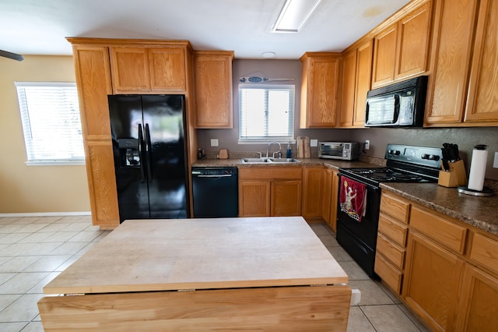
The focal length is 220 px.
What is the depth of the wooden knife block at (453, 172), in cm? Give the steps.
Edges: (438, 174), (466, 174)
Actual size ≈ 21.6 cm
Size in the image = 466 − 438 = 28 px
Distance from the camera = focal length × actual size / size in the image = 220 × 21.6 / 28 = 169.7 cm
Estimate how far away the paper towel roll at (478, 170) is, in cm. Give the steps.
Edges: (481, 144), (474, 190)
Actual size ≈ 32.5 cm
Size in the image = √((481 − 474)² + (190 − 144)²) = 47 px
Distance from the camera = focal length × actual size / size in the image = 220 × 32.5 / 47 = 152.1 cm
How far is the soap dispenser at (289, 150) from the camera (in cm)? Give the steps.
Edges: (288, 141), (288, 158)
Actual size ≈ 28.6 cm
Size in the image = 158 − 141 = 17 px
Distance from the camera = focal length × actual size / size in the image = 220 × 28.6 / 17 = 370.1 cm
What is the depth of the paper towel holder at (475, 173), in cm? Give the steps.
Edges: (477, 144), (477, 196)
Actual size ≈ 36.3 cm
Size in the image = 196 − 144 = 52 px
Distance from the camera = focal length × actual size / size in the image = 220 × 36.3 / 52 = 153.6 cm
